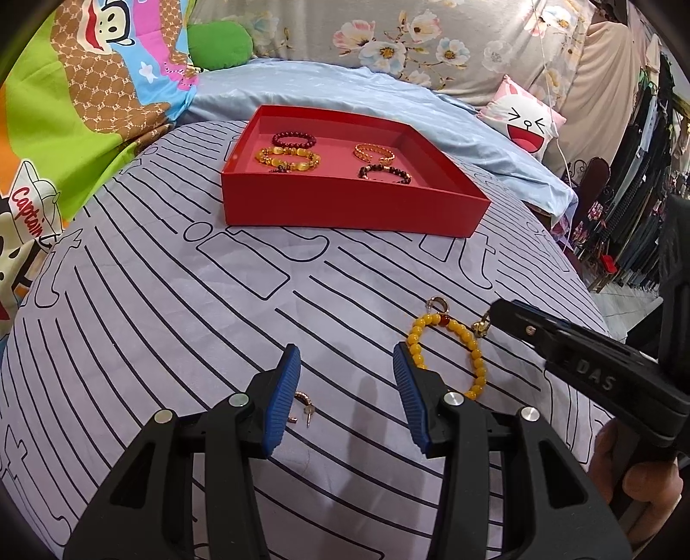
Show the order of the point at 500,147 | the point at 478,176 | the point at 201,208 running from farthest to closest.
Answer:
the point at 500,147 > the point at 478,176 > the point at 201,208

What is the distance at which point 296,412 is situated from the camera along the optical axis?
0.12 meters

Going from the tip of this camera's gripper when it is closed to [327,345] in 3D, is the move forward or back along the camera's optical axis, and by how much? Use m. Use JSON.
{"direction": "forward", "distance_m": 0.024}

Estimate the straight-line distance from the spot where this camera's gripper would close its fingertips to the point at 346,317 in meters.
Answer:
0.04

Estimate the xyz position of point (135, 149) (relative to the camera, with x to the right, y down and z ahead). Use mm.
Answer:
(-335, -208, 284)

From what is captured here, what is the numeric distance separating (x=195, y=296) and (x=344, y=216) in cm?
13.1

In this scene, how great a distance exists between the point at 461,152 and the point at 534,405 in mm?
582

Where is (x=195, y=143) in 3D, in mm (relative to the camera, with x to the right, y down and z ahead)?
(-219, -201, 306)

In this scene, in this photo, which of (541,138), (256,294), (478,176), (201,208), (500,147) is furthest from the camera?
(541,138)

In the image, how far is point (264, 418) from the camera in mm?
70

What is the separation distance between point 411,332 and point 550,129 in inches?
52.00

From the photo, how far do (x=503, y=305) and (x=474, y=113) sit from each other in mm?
1300

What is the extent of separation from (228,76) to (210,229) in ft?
2.38

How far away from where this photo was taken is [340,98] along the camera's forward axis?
0.48 metres

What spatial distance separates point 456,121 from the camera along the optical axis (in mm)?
672

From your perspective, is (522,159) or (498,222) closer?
(498,222)

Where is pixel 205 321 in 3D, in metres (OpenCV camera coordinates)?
(-0.086, 0.025, 0.146)

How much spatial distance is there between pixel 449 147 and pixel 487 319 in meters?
0.50

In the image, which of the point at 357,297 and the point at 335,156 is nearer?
the point at 357,297

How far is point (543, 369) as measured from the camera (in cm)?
16.9

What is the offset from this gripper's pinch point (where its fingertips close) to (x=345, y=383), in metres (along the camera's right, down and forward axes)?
(0.000, 0.024, 0.011)

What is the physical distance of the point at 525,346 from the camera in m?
0.18

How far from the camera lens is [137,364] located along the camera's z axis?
0.12m

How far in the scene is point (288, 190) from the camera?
186mm

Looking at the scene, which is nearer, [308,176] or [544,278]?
[308,176]

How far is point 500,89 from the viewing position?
2.912 ft

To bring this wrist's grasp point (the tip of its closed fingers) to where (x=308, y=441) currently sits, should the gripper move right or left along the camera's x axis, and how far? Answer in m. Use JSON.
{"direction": "left", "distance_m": 0.018}
